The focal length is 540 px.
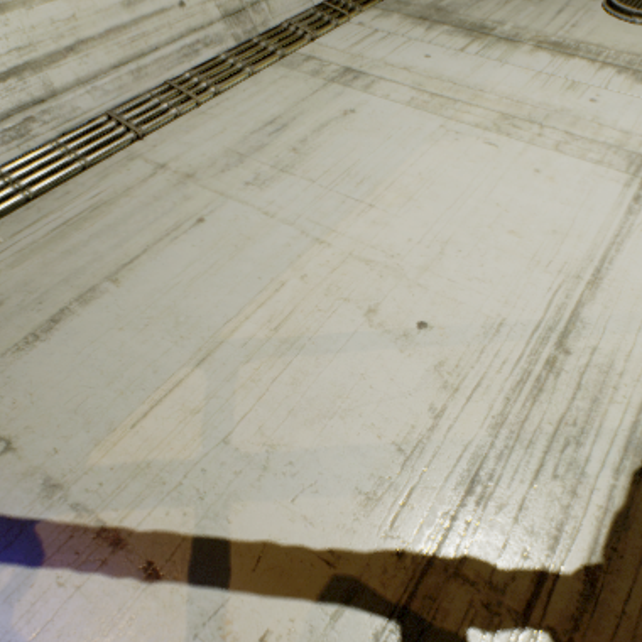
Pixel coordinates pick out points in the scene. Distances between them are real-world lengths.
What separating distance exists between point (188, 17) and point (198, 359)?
10.3 feet

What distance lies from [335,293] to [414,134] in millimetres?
1628

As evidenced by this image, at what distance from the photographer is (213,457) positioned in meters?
2.07

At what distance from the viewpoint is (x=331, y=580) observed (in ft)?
5.78

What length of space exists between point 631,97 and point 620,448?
3.15 m

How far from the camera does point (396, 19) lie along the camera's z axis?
510 centimetres

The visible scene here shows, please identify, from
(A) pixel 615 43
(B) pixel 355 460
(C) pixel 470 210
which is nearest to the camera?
(B) pixel 355 460

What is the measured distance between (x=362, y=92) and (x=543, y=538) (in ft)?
11.1

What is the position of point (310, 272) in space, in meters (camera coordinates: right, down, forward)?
(-0.06, -0.24, 2.77)

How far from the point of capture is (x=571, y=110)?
12.9 feet

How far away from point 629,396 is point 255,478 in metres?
1.58

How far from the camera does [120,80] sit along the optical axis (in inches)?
152

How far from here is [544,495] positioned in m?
1.96

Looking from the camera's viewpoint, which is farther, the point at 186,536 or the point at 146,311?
the point at 146,311

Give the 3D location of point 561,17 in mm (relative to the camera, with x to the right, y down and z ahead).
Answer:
(2263, -2842, 5142)

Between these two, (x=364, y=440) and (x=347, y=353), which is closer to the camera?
(x=364, y=440)

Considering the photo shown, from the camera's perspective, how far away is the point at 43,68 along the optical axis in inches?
138

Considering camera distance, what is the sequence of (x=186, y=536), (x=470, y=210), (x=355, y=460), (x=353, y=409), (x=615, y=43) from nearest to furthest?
(x=186, y=536) < (x=355, y=460) < (x=353, y=409) < (x=470, y=210) < (x=615, y=43)

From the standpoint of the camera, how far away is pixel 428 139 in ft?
12.0

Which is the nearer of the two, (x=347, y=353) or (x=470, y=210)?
(x=347, y=353)

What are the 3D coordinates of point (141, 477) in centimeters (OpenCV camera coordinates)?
(-67, 59, 201)

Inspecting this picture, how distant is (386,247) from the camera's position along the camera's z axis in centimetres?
290

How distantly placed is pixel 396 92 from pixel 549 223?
175cm
